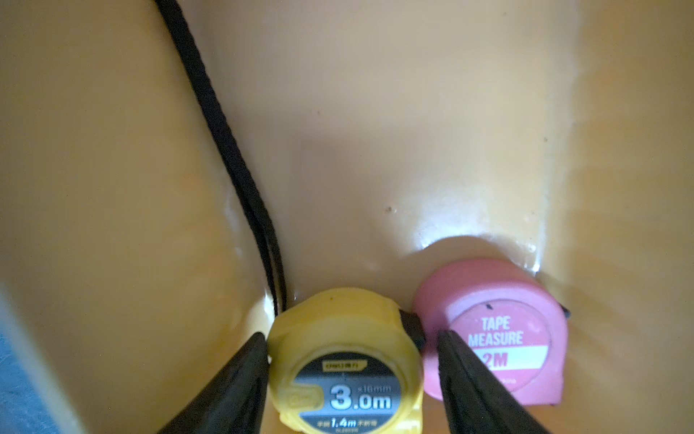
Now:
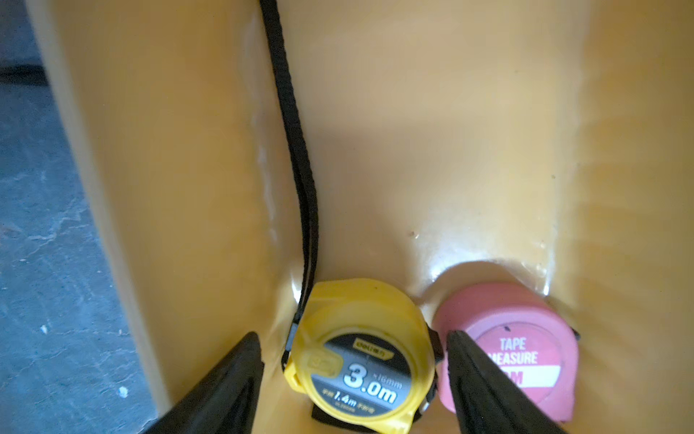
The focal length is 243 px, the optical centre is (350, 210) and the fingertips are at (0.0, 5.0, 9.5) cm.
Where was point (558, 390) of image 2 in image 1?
[546, 372]
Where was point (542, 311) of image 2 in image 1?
[528, 288]
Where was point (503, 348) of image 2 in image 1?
[485, 328]
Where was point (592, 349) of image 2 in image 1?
[584, 327]
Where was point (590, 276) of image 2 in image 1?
[583, 249]
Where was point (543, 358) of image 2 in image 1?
[529, 338]
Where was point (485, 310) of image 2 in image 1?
[467, 287]
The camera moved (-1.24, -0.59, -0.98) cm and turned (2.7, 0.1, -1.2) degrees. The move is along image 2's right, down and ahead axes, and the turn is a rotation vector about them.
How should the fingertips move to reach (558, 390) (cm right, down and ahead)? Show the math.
In image 1: (546, 372)
Lens distortion: small
With the camera's turn undone = (546, 372) rotated by (-2.7, -0.1, 1.2) degrees = (548, 393)
Shift in x = 548 − 558 = -10 px
Pixels from centre = 548 − 350 = 198 px
Depth = (focal length × move right − pixels from centre × move ahead) ÷ shift = (243 × (-1.24) − 198 × (-0.98)) ÷ (-10) = (-301.32 − (-194.04)) ÷ (-10) = -107.28 ÷ (-10) = 10.7 cm
Right of the camera ≈ 9.2 cm
Down from the camera ≈ 7.5 cm
From the fingertips = (right, down, depth) − fingertips = (9.2, 7.5, 10.7) − (0.0, 5.0, 9.5) = (9.2, 2.5, 1.2) cm
Would the fingertips close on that exact spot? no
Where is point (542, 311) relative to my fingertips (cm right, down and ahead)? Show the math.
In image 1: (528, 288)
Lens distortion: small
With the camera's turn undone = (528, 288) rotated by (-2.7, -0.1, 1.2) degrees = (529, 305)
Shift in x = 529 − 542 = -13 px
Pixels from centre = 529 − 350 = 179 px
Depth = (focal length × move right − pixels from centre × move ahead) ÷ shift = (243 × (-1.24) − 179 × (-0.98)) ÷ (-13) = (-301.32 − (-175.42)) ÷ (-13) = -125.9 ÷ (-13) = 9.7 cm
Right of the camera ≈ 7.6 cm
Down from the camera ≈ 3.8 cm
From the fingertips = (right, down, depth) − fingertips = (7.6, 3.8, 9.7) − (0.0, 5.0, 9.5) = (7.6, -1.2, 0.2) cm
Would the fingertips close on that exact spot? no
